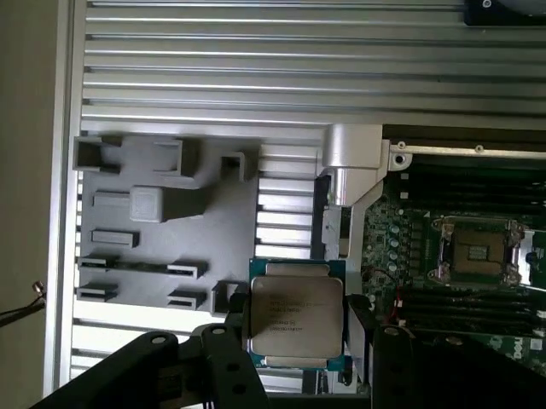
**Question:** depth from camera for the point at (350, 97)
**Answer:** 0.389 metres.

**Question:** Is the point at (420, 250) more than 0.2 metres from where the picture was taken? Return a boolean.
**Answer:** True

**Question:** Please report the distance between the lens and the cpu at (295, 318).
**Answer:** 0.140 metres.

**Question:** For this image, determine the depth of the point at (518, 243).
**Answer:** 0.352 metres.

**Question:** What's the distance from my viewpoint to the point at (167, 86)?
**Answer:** 0.403 metres.

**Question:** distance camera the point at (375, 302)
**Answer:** 0.372 metres.

